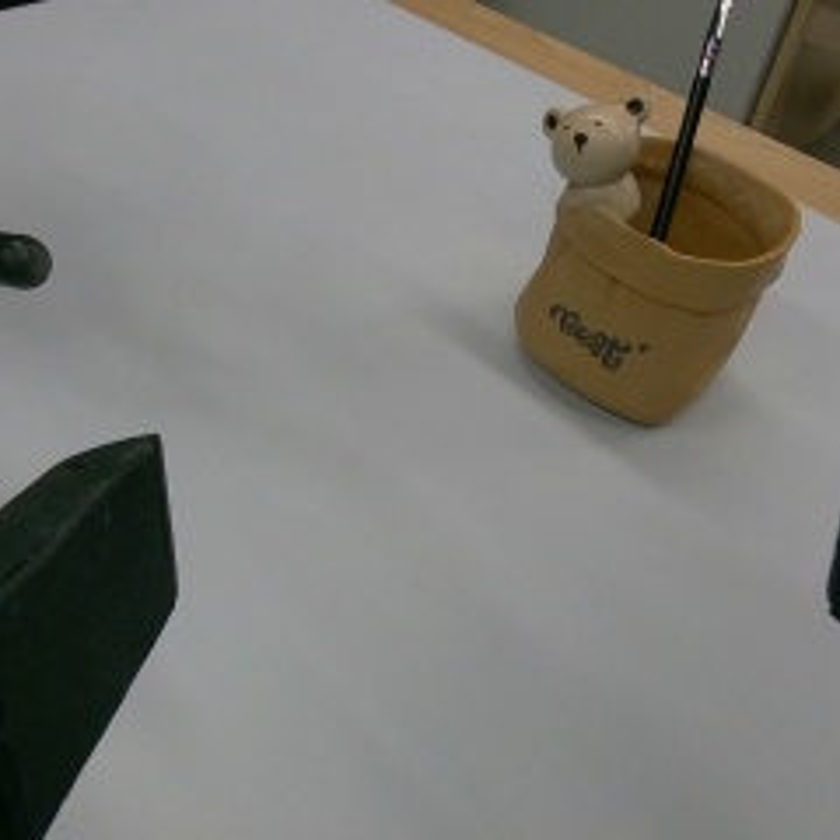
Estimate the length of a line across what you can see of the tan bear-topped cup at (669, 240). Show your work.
Actual size ≈ 9.6 cm
Opposite edges: (581, 390), (718, 158)
Size in pixels = √((718 - 581)² + (390 - 158)²) = 269 px
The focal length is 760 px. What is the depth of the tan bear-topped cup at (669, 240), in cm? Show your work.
Depth = focal length · actual size / size in pixels = 760 · 9.6 / 269 = 27.1 cm
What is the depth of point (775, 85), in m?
1.36
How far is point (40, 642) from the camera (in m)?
0.07
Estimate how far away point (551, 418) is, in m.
0.28
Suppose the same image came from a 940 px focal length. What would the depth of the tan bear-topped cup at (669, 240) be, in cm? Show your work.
Depth = focal length · actual size / size in pixels = 940 · 9.6 / 269 = 33.5 cm
